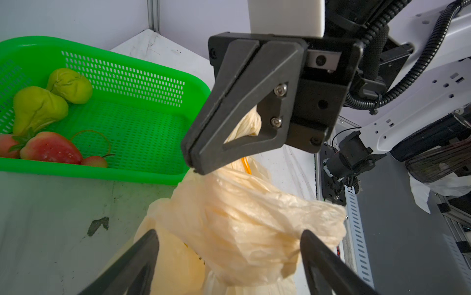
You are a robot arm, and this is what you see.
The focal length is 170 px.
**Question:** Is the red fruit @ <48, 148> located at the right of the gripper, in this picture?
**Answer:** No.

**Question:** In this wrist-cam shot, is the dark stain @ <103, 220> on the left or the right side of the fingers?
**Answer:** Left!

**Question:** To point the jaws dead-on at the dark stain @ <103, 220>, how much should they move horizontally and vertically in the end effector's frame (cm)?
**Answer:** You'd move 21.5 cm left and 14.6 cm down.

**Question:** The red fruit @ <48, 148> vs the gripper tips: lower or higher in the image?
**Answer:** In the image, the red fruit @ <48, 148> appears higher than the gripper tips.

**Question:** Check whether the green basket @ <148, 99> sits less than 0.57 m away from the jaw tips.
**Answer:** Yes.

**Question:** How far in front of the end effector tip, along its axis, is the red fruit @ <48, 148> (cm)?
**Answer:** The red fruit @ <48, 148> is 17.8 cm ahead.

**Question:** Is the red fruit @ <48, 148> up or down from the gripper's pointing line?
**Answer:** You'd move down.

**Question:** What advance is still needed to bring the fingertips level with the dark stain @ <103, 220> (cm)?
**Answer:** I'd say 14.1 cm.

